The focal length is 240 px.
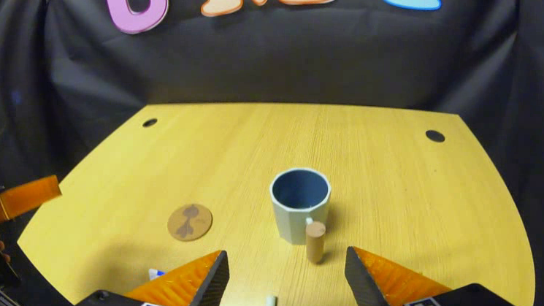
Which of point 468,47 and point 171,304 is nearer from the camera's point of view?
point 171,304

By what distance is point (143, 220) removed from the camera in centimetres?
37.6

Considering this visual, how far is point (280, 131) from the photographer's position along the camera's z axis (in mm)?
584

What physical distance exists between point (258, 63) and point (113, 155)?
0.517 meters

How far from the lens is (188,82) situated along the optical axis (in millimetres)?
682

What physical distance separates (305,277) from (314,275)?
0.012m

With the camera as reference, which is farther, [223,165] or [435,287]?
[223,165]

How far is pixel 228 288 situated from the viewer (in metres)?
0.270

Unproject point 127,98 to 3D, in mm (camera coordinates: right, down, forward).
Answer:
(-516, -218, 694)

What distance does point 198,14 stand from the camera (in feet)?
1.724

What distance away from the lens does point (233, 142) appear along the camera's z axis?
566 mm

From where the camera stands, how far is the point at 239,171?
1.556 feet

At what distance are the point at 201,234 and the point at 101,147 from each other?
21.12 inches

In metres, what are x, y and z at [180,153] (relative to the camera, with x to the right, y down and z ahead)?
(-0.226, 0.000, 0.548)

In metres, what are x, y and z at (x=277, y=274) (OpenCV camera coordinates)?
(0.005, 0.192, 0.284)

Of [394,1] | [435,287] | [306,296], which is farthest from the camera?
[394,1]

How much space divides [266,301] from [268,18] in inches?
27.00

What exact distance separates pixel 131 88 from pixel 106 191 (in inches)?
17.49

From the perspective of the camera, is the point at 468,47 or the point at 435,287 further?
the point at 468,47

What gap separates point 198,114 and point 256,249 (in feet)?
1.779

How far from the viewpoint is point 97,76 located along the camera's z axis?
21.86 inches

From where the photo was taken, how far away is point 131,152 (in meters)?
0.571

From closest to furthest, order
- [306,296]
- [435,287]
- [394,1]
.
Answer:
[435,287] < [306,296] < [394,1]
